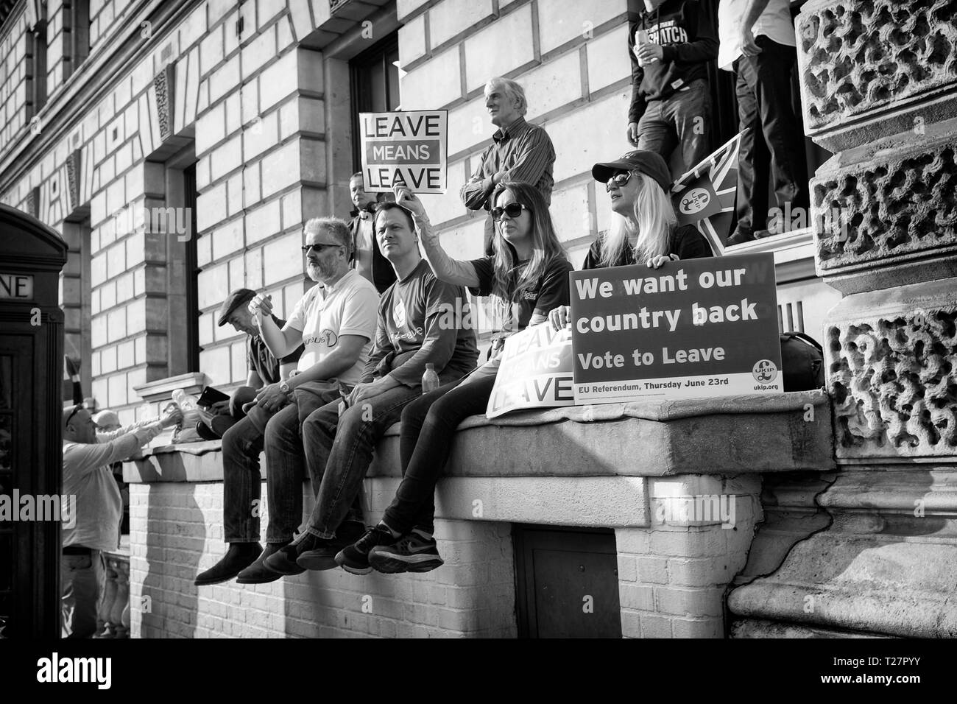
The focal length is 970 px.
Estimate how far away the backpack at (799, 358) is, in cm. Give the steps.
Edge pixels: (802, 332), (802, 391)
Physical span ≈ 24.0 cm
Apparent span = 391 - 332 = 59 px
Distance from the camera = focal length · physical span / apparent span = 970 · 24.0 / 59 = 394.6 cm
